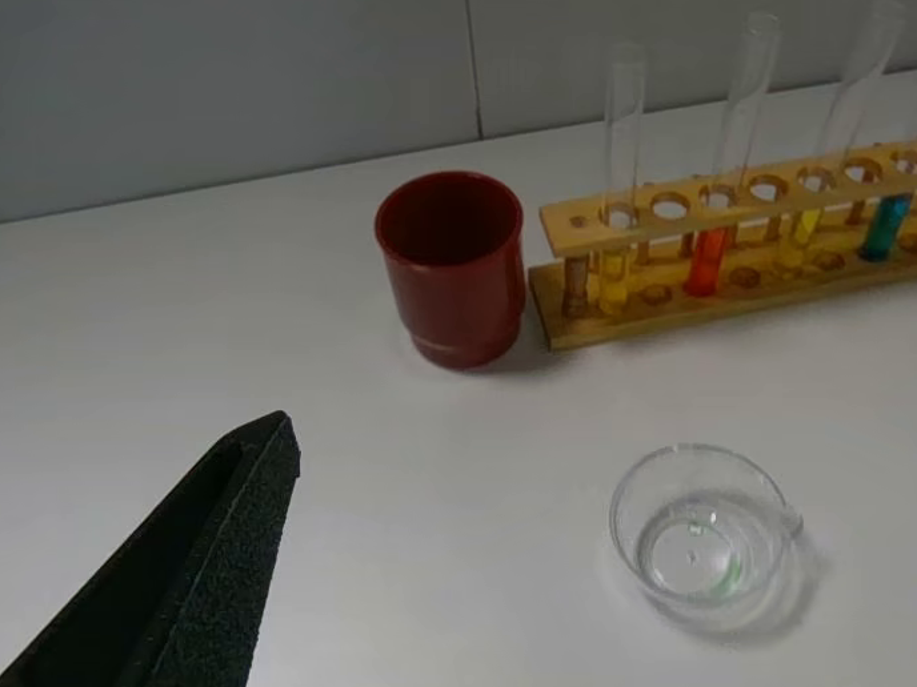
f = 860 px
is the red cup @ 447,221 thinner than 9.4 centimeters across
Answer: yes
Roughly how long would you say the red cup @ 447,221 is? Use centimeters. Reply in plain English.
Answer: The estimated length of the red cup @ 447,221 is 11.1 centimeters.
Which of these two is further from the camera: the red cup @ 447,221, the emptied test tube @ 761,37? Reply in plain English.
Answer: Measured from the camera, the farther of the red cup @ 447,221 and the emptied test tube @ 761,37 is the emptied test tube.
